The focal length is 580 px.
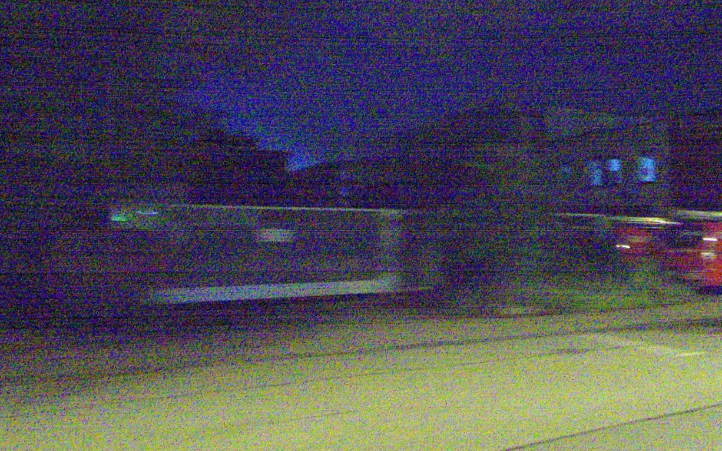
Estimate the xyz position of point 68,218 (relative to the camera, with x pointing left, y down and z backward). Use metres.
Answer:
(4.40, -0.10, -9.52)

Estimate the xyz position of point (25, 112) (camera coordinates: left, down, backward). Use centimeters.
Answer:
(405, -133, -772)

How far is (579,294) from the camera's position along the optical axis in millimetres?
11070

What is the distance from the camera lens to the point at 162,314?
989 centimetres

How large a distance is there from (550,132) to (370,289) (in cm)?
2780

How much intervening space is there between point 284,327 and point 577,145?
29.5 m

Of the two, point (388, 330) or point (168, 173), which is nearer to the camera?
point (388, 330)

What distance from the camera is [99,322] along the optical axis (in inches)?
361

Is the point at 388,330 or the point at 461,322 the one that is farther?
the point at 461,322

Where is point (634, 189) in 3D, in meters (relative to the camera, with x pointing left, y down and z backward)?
(-14.73, -1.90, -29.62)

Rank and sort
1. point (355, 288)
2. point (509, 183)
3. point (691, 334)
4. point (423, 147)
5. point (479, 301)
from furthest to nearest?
point (423, 147)
point (355, 288)
point (479, 301)
point (509, 183)
point (691, 334)

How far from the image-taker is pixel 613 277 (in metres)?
12.4

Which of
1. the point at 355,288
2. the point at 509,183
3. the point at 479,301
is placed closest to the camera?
the point at 509,183

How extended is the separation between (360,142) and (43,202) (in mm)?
54584

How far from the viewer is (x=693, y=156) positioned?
26095 millimetres

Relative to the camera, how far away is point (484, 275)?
1140 centimetres

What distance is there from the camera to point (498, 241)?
41.7 feet

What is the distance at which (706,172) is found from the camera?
25531 millimetres

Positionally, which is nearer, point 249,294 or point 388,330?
point 388,330

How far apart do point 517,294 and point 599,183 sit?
78.8ft

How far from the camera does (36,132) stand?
25.9 ft

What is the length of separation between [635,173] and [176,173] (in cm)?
2642

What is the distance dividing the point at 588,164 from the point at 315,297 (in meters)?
31.4
